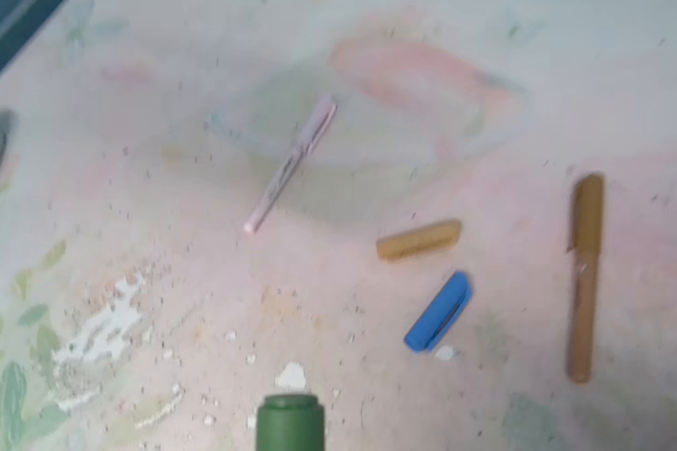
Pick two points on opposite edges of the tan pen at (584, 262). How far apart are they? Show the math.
True size ≈ 13.7 cm
Endpoints: (577, 383), (590, 174)
Size in pixels = √((590 - 577)² + (383 - 174)²) = 209 px
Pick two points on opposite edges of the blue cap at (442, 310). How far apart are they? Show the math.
True size ≈ 5.8 cm
Endpoints: (413, 349), (468, 279)
Size in pixels = √((468 - 413)² + (349 - 279)²) = 89 px
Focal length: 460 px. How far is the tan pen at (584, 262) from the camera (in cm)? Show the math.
Depth = focal length · true size / size in pixels = 460 · 13.7 / 209 = 30.2 cm
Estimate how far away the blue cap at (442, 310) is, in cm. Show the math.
Depth = focal length · true size / size in pixels = 460 · 5.8 / 89 = 30.0 cm
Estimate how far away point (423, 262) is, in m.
0.324
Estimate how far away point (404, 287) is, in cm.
31.9
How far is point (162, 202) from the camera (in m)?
0.401
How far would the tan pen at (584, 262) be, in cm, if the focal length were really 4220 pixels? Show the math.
Depth = focal length · true size / size in pixels = 4220 · 13.7 / 209 = 276.6 cm
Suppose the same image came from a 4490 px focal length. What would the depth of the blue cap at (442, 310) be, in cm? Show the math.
Depth = focal length · true size / size in pixels = 4490 · 5.8 / 89 = 292.6 cm
